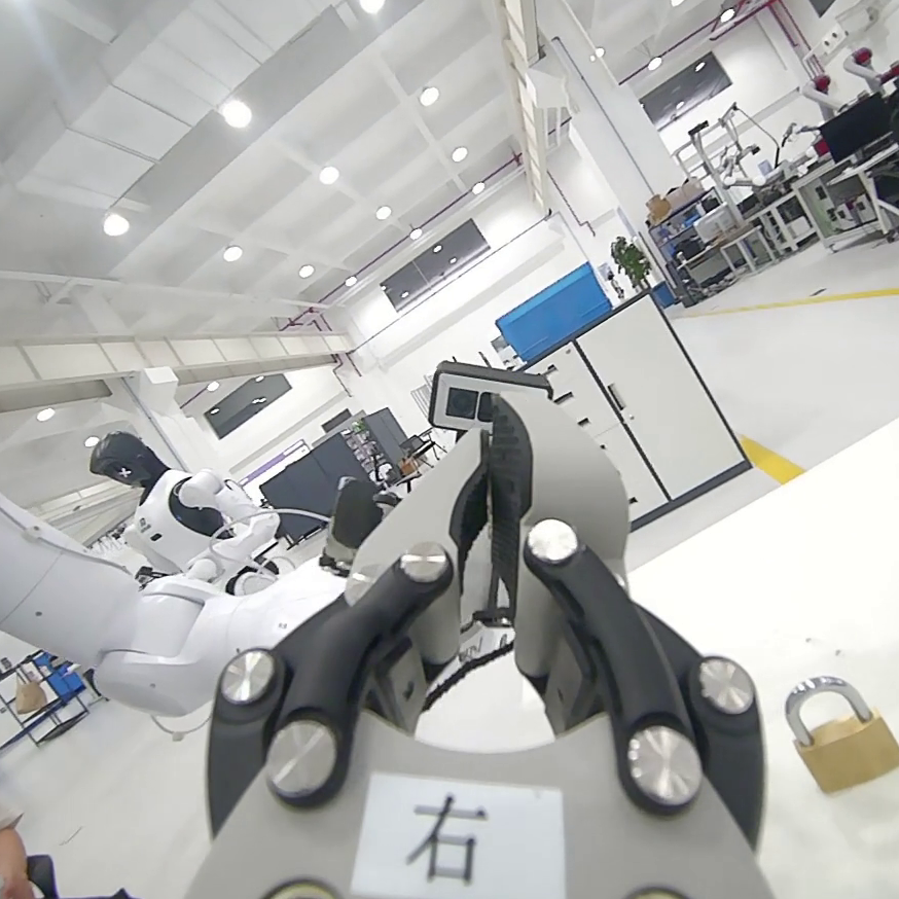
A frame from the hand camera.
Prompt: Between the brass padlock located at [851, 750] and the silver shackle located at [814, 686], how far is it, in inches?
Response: 1.4 inches

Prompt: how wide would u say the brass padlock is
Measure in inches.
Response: 1.6 inches

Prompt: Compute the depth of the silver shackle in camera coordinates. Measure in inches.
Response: 10.0 inches

